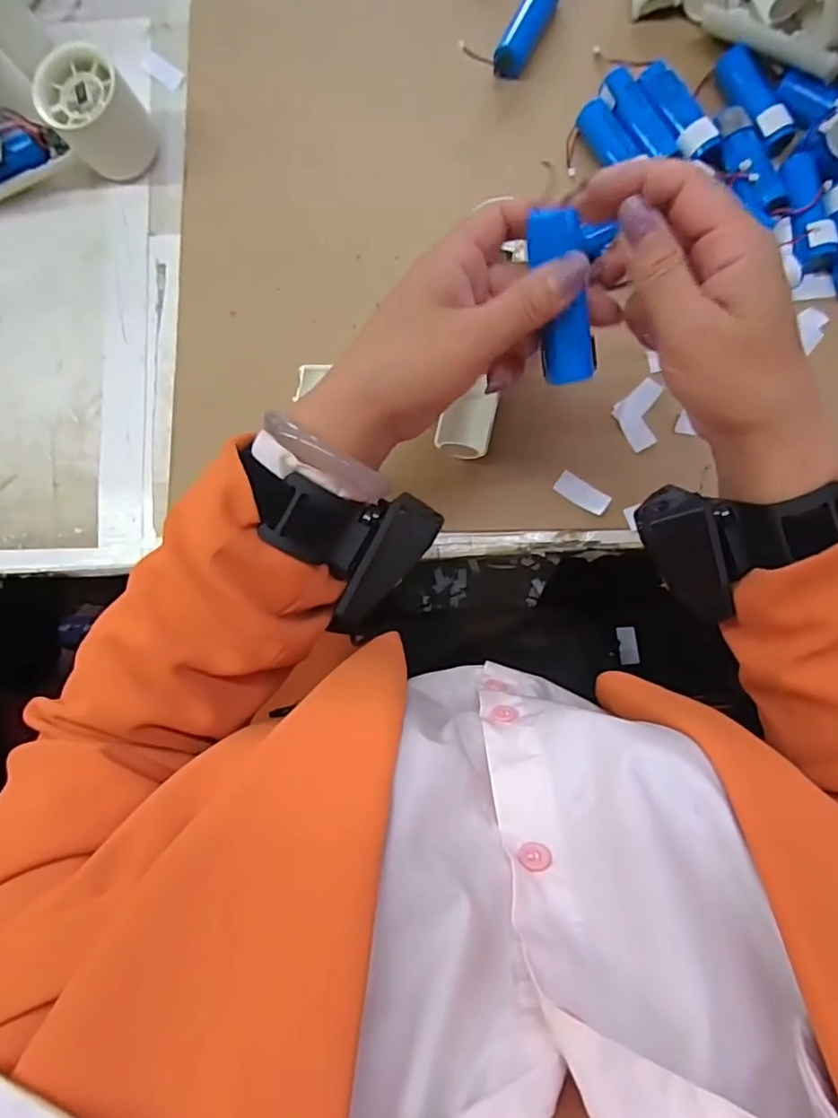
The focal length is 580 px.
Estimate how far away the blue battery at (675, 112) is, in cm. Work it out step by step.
Opposite edges: (652, 62), (714, 164)
Physical span ≈ 8.0 cm
Span in pixels = √((714 − 652)² + (164 − 62)²) = 119 px
Distance = focal length × physical span / span in pixels = 580 × 8.0 / 119 = 39.0 cm
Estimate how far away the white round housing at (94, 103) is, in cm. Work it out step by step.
Opposite edges: (45, 58), (149, 169)
Physical span ≈ 10.5 cm
Span in pixels = √((149 − 45)² + (169 − 58)²) = 152 px
Distance = focal length × physical span / span in pixels = 580 × 10.5 / 152 = 40.1 cm
